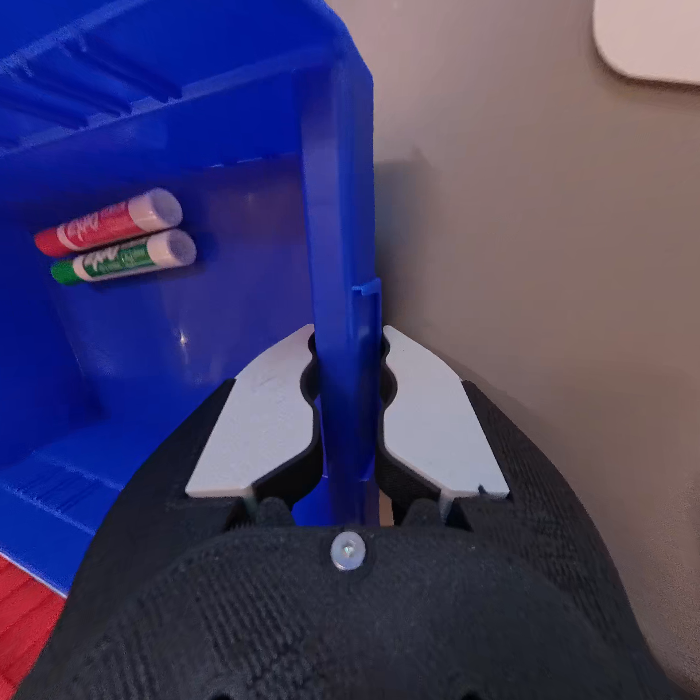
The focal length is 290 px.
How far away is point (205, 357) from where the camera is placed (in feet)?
0.630

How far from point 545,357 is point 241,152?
155mm

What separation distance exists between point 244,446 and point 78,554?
6.99 inches

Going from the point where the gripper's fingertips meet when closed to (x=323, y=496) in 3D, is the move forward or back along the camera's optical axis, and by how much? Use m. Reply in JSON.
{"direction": "forward", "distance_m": 0.023}

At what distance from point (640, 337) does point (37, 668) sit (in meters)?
0.174

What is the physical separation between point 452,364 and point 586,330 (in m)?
0.052

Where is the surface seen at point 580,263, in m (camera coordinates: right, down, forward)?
(0.085, -0.032, 0.109)

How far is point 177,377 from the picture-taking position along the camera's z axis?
0.210 m

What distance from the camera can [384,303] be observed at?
0.142 meters

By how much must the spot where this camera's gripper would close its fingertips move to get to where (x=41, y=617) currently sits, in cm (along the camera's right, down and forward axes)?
(-35.6, 31.9, 19.6)

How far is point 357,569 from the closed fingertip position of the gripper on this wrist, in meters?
0.106

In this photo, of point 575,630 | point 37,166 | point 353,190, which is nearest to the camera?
point 575,630

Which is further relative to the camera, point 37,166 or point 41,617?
point 41,617

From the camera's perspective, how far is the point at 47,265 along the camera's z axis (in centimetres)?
22.9

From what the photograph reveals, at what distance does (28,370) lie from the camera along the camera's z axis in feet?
0.748

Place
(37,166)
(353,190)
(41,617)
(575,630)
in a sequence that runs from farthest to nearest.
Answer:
(41,617)
(37,166)
(353,190)
(575,630)

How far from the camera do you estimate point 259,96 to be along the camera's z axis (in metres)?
0.088

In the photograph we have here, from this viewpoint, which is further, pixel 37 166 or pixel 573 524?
pixel 37 166

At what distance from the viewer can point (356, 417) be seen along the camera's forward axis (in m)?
0.109

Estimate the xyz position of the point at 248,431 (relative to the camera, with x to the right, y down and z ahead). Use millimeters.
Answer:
(-26, 21, 76)

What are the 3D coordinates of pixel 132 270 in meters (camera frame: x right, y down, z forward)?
(-0.121, -0.044, 0.163)

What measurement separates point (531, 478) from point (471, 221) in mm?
95

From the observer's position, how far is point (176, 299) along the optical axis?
0.597ft

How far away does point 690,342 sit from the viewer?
10.4cm

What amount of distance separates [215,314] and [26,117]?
0.099 m

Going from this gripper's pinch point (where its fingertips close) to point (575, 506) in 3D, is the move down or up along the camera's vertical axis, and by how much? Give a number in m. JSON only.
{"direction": "down", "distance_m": 0.041}

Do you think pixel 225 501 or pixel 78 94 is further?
pixel 78 94
